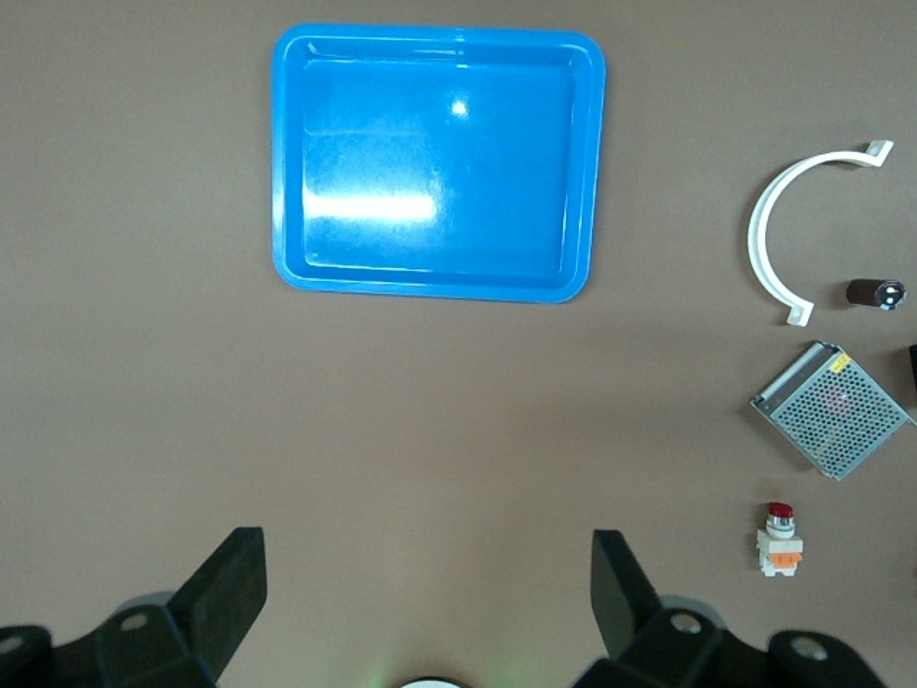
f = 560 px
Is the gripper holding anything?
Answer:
No, its two black fingers are open and nothing is between their tips.
Can I get the width of the blue tray at (437,285)? Use centimeters. No need to be exact.
Answer:
33 cm
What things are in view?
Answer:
A blue tray, a curved white handle-like piece, a small dark cylinder, a perforated metal box, a white part with a red top, and partly visible objects at the right and bottom edges.
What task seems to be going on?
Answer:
Possibly sorting parts into a tray
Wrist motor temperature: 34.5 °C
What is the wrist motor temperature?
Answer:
34.5 °C
At what distance from the camera does the blue tray at (437,285) appear? Use centimeters. No need to be exact.
Answer:
59 cm
